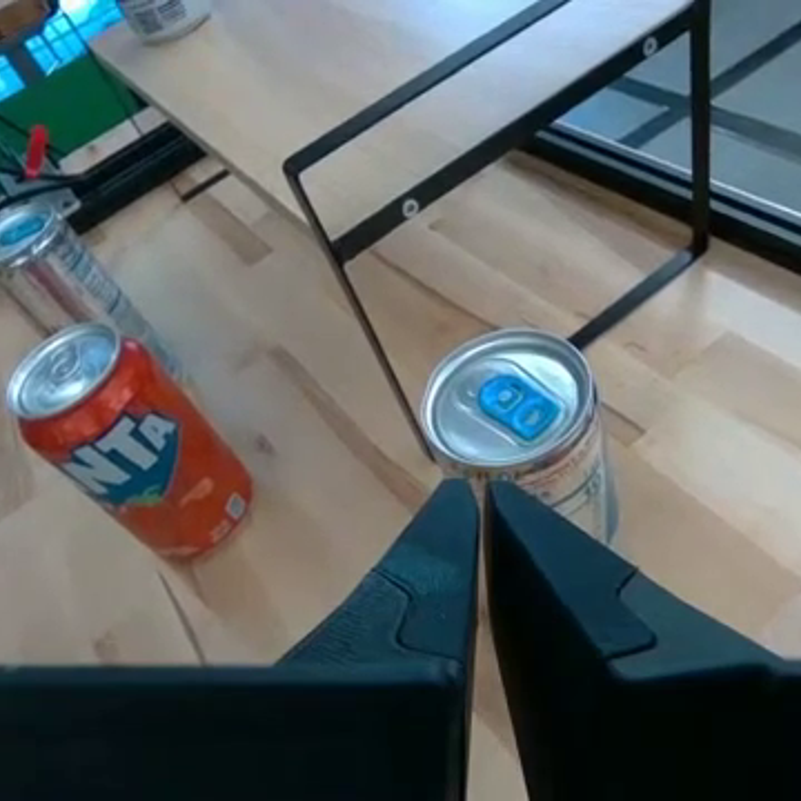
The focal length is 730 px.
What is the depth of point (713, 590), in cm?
29.3
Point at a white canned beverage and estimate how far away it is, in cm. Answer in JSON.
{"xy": [512, 430], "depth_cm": 20.3}
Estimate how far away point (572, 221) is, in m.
0.469
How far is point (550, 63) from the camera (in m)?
0.308
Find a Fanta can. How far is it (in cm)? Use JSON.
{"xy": [112, 423], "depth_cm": 30.4}
